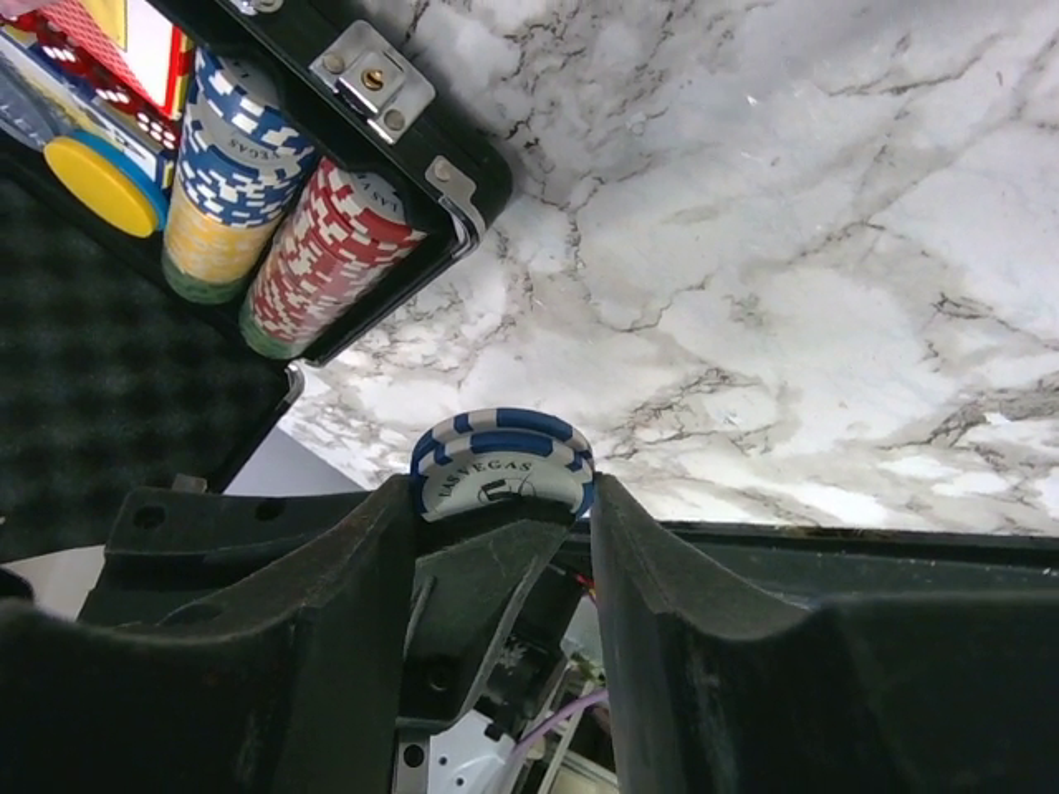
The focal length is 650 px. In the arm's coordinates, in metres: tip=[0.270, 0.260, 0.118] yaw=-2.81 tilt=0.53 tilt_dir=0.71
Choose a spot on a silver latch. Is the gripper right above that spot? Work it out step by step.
Silver latch: at (361, 66)
Going straight down, the gripper lands at: (507, 486)
Offset right in the picture ≈ -0.085 m
Offset up in the picture ≈ 0.033 m
Picture right, in the arm's axes = (cos(yaw), sin(yaw)) = (cos(-2.81), sin(-2.81)) = (-0.946, -0.326)
Picture up, in the arm's axes = (-sin(yaw), cos(yaw)) = (0.326, -0.946)
Move = offset right * picture right + offset up * picture up = -0.085 * (-0.946, -0.326) + 0.033 * (0.326, -0.946) = (0.091, -0.004) m
Target = tip + move = (0.270, 0.260) + (0.091, -0.004) = (0.361, 0.256) m
Length of the move = sqrt(0.091^2 + (-0.004)^2) = 0.091 m
Lined up (within 0.02 m)? 0.091 >= 0.02, so no
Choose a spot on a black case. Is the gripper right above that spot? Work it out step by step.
Black case: at (134, 387)
Going straight down, the gripper lands at: (507, 486)
Offset right in the picture ≈ -0.228 m
Offset up in the picture ≈ -0.144 m (as if seen from straight overhead; perspective puts the point's pixel above the landing spot)
Picture right, in the arm's axes = (cos(yaw), sin(yaw)) = (cos(-2.81), sin(-2.81)) = (-0.946, -0.326)
Picture up, in the arm's axes = (-sin(yaw), cos(yaw)) = (0.326, -0.946)
Move = offset right * picture right + offset up * picture up = -0.228 * (-0.946, -0.326) + (-0.144) * (0.326, -0.946) = (0.169, 0.211) m
Target = tip + move = (0.270, 0.260) + (0.169, 0.211) = (0.439, 0.471) m
Length of the move = sqrt(0.169^2 + 0.211^2) = 0.270 m
Lined up (within 0.02 m)? 0.270 >= 0.02, so no
